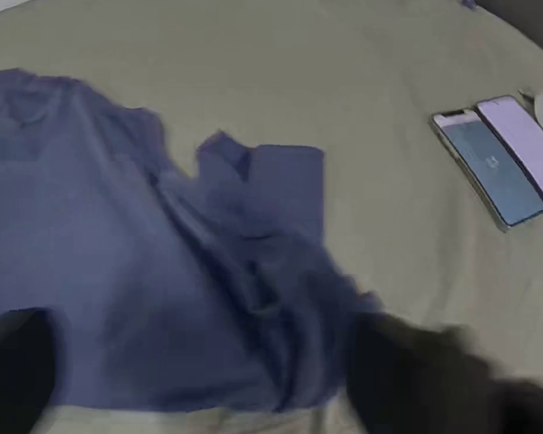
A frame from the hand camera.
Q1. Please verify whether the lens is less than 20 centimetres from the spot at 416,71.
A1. No

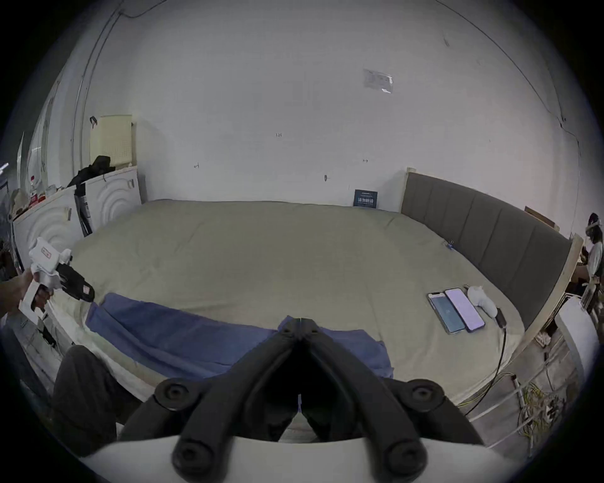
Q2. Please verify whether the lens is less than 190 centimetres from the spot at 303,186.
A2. Yes

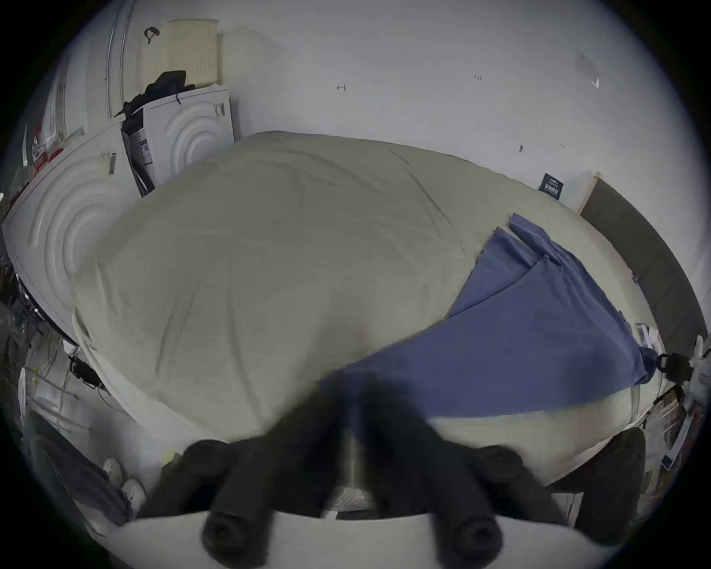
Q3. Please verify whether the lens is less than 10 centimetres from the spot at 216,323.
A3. No

